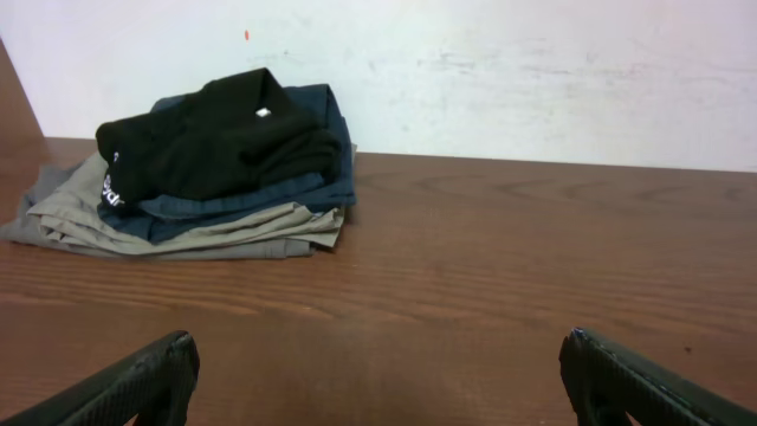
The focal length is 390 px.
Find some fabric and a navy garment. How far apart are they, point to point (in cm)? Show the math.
Fabric: at (234, 141), depth ~ 37.2 cm
Navy garment: at (314, 98), depth ~ 49.1 cm
Difference in the image plane ~ 9.5 cm
Depth difference = 49.1 - 37.2 = 11.9 cm
Total distance = sqrt(difference in the image plane**2 + depth difference**2) = sqrt(9.5**2 + 11.9**2) = 15.2 cm
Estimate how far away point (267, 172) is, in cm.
37.0
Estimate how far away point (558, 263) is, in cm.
39.4
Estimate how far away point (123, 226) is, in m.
0.350
